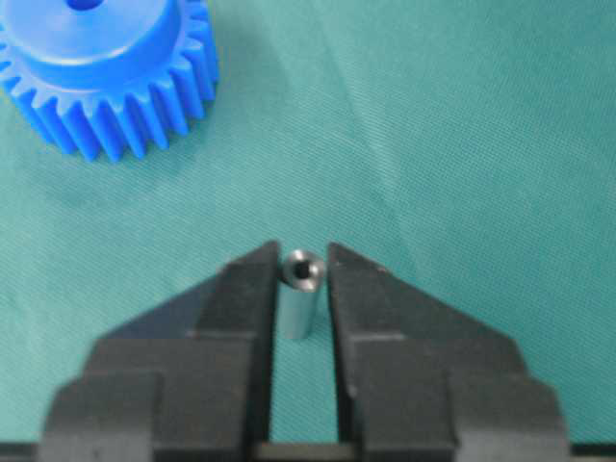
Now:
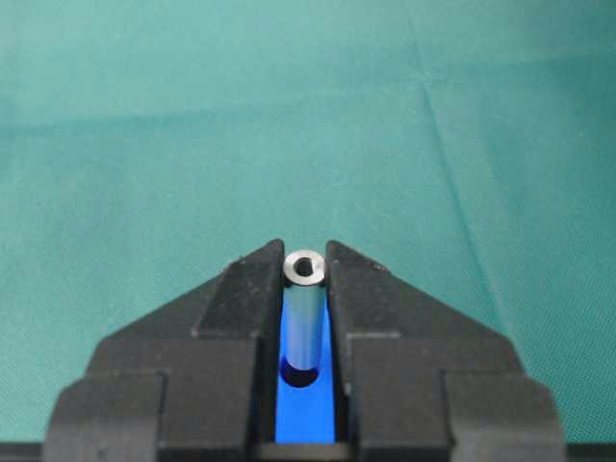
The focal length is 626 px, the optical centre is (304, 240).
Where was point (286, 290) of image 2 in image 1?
moved
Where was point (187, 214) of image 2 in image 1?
out of view
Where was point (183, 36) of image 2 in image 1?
out of view
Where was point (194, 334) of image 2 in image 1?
on the gripper
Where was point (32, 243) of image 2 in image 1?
out of view
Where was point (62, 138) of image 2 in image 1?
out of view
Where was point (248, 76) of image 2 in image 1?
out of view
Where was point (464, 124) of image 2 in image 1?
out of view
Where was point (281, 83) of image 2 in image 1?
out of view
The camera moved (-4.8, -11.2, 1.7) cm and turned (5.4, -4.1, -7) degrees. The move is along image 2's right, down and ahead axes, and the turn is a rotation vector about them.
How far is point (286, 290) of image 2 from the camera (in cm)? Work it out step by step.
In image 1: it moved, so can't triangulate
Depth ≈ 14.7 cm
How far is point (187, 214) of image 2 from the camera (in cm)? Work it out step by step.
In image 1: out of view, so can't triangulate
Depth ≈ 29.2 cm
